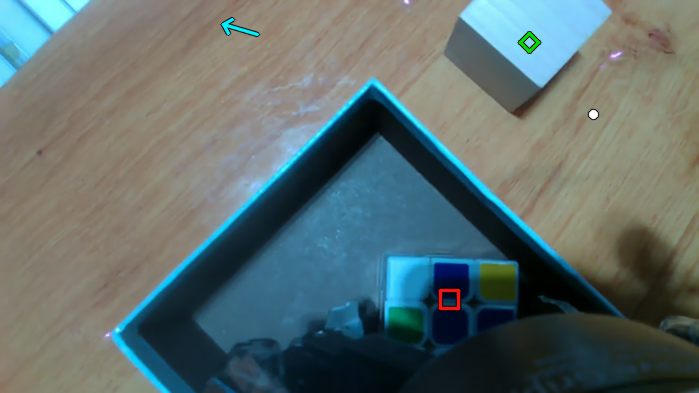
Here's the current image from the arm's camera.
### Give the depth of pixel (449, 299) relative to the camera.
20.6 cm

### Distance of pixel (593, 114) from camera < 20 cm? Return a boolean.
false

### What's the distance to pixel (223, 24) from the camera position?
27.6 cm

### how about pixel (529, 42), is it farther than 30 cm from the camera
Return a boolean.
false

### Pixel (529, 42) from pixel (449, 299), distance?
12.0 cm

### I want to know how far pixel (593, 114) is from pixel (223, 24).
20.9 cm

